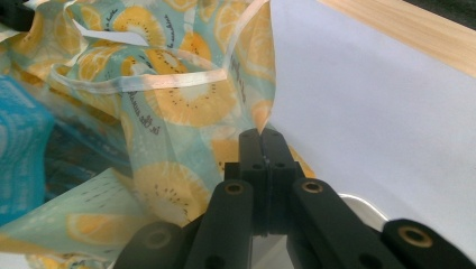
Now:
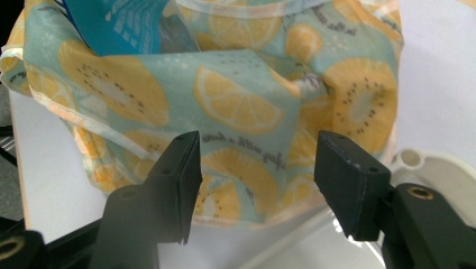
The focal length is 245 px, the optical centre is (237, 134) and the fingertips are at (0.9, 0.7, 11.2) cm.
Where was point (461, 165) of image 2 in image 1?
[366, 202]
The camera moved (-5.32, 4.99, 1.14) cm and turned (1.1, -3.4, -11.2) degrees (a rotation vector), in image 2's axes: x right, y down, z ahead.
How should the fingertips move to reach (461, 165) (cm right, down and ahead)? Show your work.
Same point in image 1: (366, 202)
Lens distortion: small
Corrected for the turn = (366, 202) rotated by (-1.1, 3.4, 11.2) degrees = (369, 236)
Parallax in x = 369 − 461 = -92 px
Pixels from centre = 369 − 237 = 132 px
Depth = (focal length × move right − pixels from centre × move ahead) ÷ parallax = (245 × (-5.32) − 132 × 1.14) ÷ (-92) = (-1303.4 − 150.48) ÷ (-92) = -1453.88 ÷ (-92) = 15.8 cm
Right of the camera ≈ 14.6 cm
Down from the camera ≈ 2.0 cm
From the fingertips = (right, down, depth) − fingertips = (14.6, 2.0, 15.8) − (0.9, 0.7, 11.2) = (13.7, 1.3, 4.6) cm
Between the fingers? no
